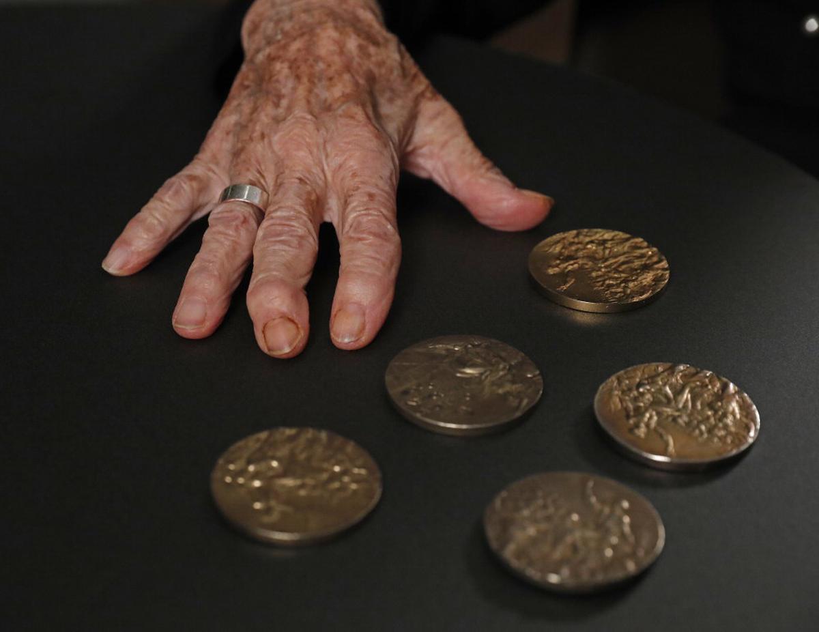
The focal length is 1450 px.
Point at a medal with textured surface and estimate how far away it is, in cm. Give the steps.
Position in the image: (573, 530)
Edge pixels: (483, 522), (663, 538)
Apparent size = sqrt((663 - 483)**2 + (538 - 522)**2) = 181 px
Physical size ~ 5.1 cm
Distance from the camera = focal length * physical size / apparent size = 1450 * 5.1 / 181 = 40.9 cm
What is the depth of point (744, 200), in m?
0.57
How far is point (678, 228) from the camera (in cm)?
55.2
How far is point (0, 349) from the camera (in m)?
0.48
